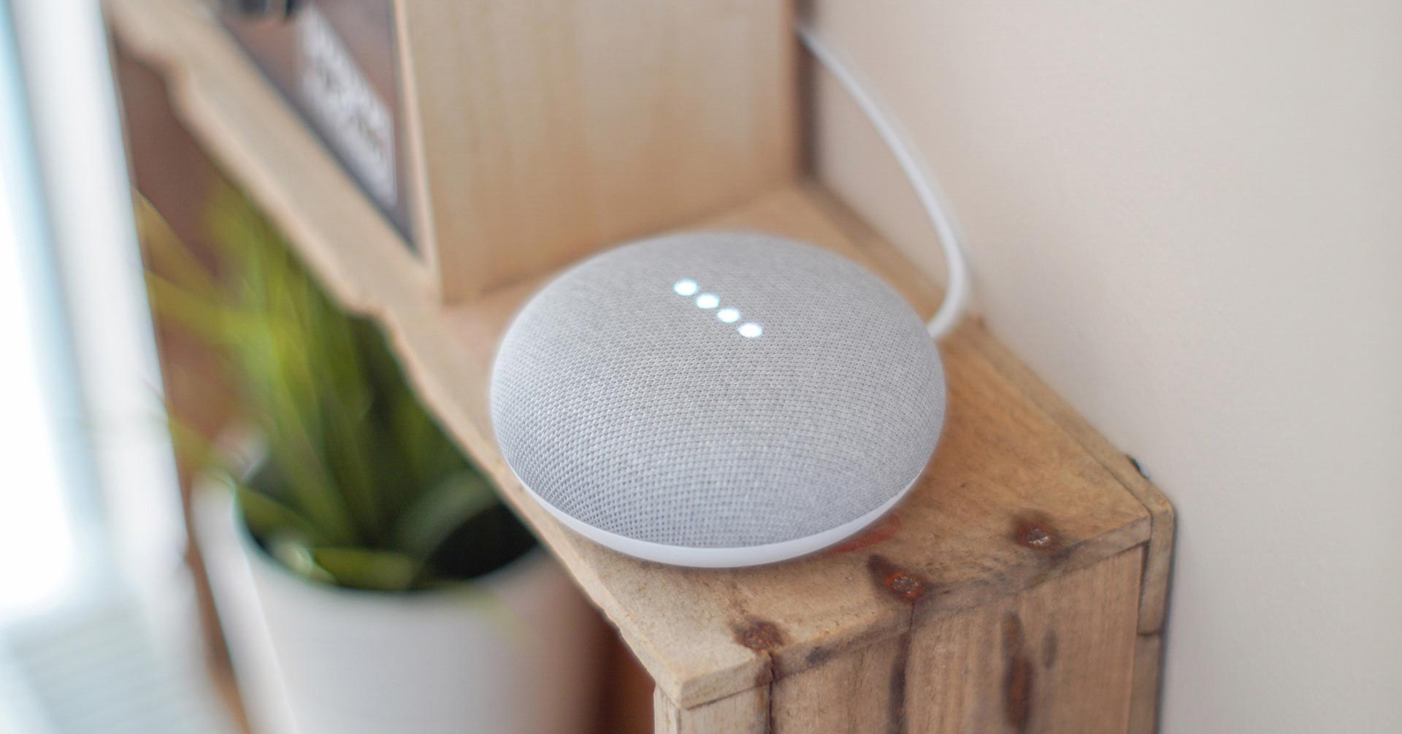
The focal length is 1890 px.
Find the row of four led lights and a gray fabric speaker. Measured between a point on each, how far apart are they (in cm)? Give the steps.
Row of four led lights: at (715, 304), depth ≈ 42.0 cm
Gray fabric speaker: at (718, 397), depth ≈ 39.6 cm
Gap in the image plane ≈ 2.1 cm
Depth gap = 42.0 − 39.6 = 2.4 cm
Straight-line distance = √(gap in the image plane² + depth gap²) = √(2.1² + 2.4²) = 3.2 cm
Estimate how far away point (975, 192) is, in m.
0.472
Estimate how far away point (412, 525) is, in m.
0.601
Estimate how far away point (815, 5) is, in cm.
51.6
